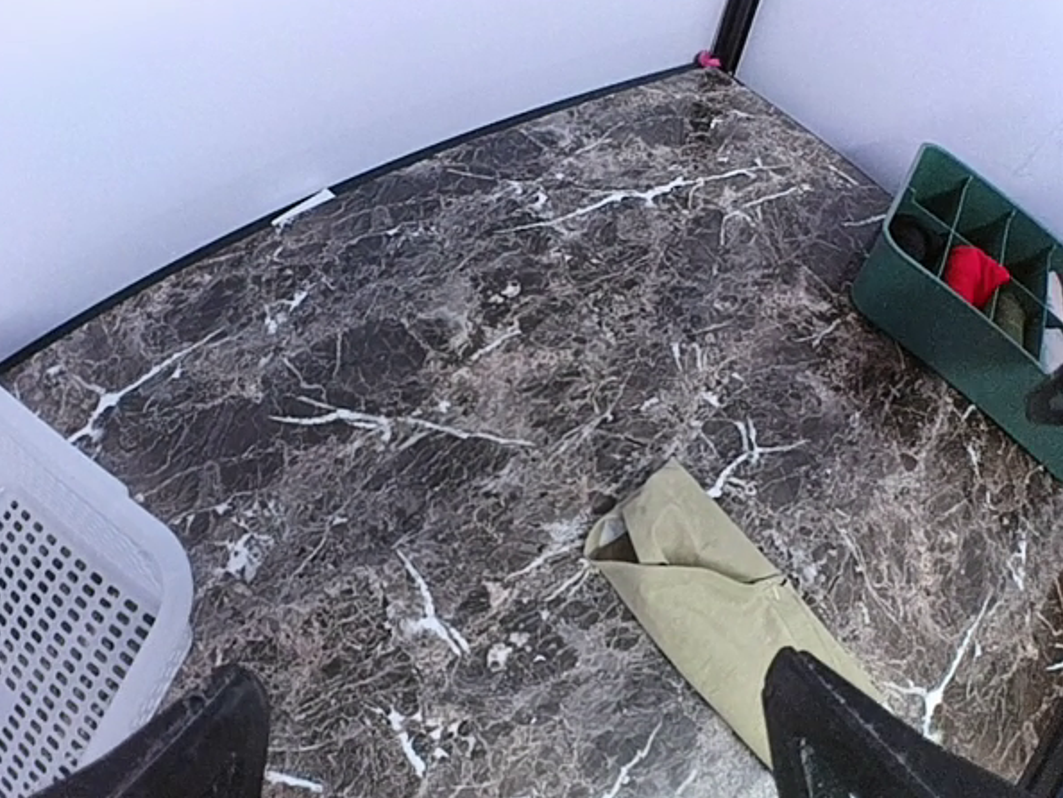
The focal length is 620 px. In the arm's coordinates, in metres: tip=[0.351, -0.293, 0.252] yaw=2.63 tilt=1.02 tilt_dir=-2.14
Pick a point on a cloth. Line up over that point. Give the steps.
Cloth: at (720, 611)
Going straight down, the gripper lands at: (475, 730)
Offset right in the image ≈ 0.133 m
Offset up in the image ≈ 0.059 m
Image right, in the arm's axes = (cos(yaw), sin(yaw)) = (cos(2.63), sin(2.63)) = (-0.872, 0.490)
Image up, in the arm's axes = (-sin(yaw), cos(yaw)) = (-0.490, -0.872)
Move = offset right × image right + offset up × image up = 0.133 × (-0.872, 0.490) + 0.059 × (-0.490, -0.872) = (-0.145, 0.014) m
New position = tip + move = (0.351, -0.293) + (-0.145, 0.014) = (0.206, -0.279) m
Distance to move = √((-0.145)² + 0.014²) = 0.146 m
Lined up to begin with (within 0.02 m)? 0.146 ≥ 0.02, so no
